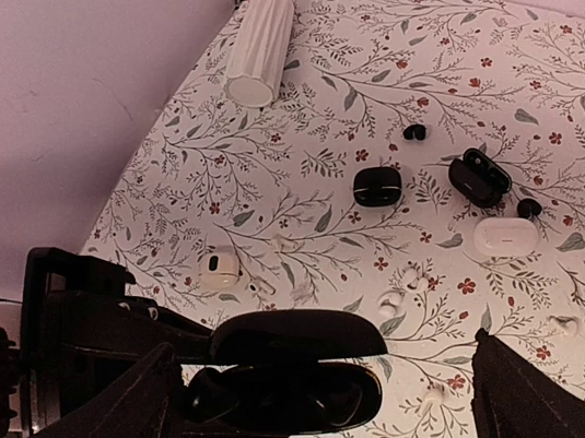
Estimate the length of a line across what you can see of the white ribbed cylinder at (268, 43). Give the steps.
Real size: about 7.5 cm
Opposite edges: (237, 37), (287, 47)
Apparent size = sqrt((287 - 237)^2 + (47 - 37)^2) = 51 px
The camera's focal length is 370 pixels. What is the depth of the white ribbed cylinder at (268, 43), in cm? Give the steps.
Depth = focal length * real size / apparent size = 370 * 7.5 / 51 = 54.4 cm
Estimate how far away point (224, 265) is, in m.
0.42
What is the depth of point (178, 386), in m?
0.09
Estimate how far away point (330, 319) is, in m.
0.10
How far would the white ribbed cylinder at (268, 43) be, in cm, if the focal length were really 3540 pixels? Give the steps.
Depth = focal length * real size / apparent size = 3540 * 7.5 / 51 = 520.6 cm
